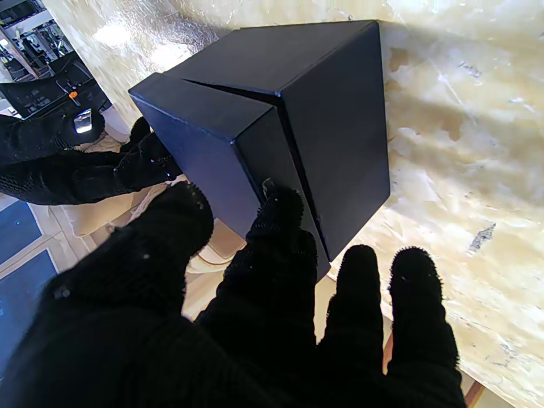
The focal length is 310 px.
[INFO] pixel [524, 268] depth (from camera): 0.197m
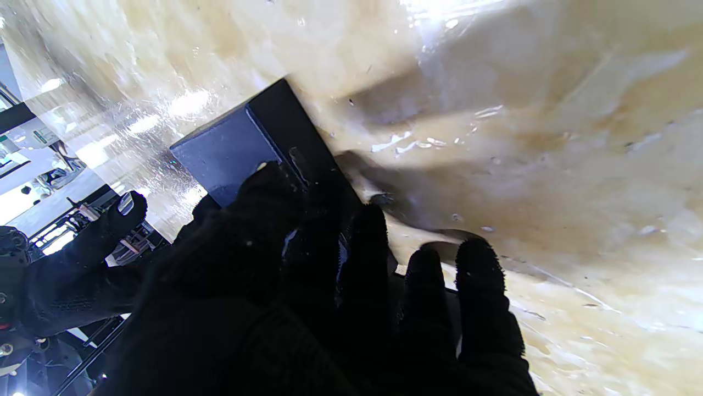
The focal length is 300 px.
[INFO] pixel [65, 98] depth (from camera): 0.392m
